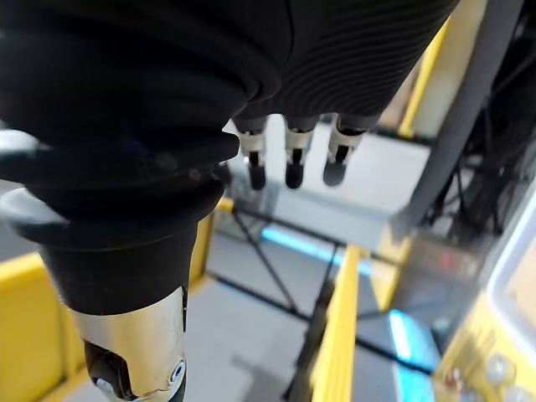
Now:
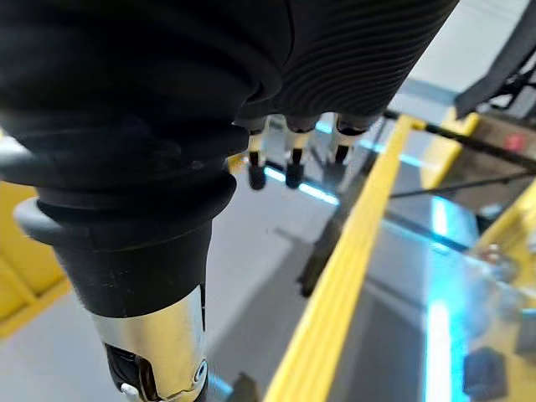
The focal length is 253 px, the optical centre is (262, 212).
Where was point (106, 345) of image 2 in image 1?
on the gripper
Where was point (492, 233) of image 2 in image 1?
[451, 355]
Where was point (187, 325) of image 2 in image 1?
on the gripper
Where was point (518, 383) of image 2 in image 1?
out of view
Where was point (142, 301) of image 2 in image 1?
on the gripper
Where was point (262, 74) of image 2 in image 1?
on the gripper
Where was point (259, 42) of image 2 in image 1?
on the gripper
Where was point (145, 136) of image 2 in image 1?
on the gripper
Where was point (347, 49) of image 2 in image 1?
on the gripper
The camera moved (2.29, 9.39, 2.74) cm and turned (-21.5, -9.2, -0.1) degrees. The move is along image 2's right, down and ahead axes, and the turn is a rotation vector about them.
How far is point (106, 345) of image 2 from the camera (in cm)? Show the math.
Same point in image 1: it moves with the camera, so can't triangulate
Estimated depth ≈ 8.4 cm
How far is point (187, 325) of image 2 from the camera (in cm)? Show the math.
Same point in image 1: it moves with the camera, so can't triangulate
Estimated depth ≈ 8.8 cm
